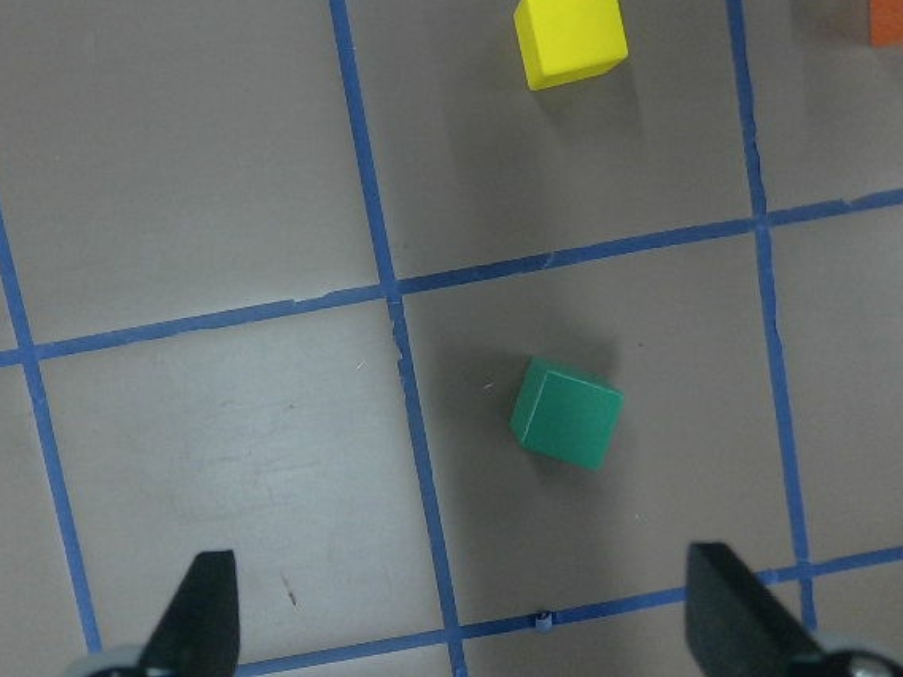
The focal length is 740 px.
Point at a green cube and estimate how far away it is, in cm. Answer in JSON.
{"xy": [565, 407], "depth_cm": 43.2}
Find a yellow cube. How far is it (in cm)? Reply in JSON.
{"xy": [569, 24], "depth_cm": 41.3}
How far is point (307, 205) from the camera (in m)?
0.469
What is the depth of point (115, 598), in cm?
49.5
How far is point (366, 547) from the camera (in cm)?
49.2
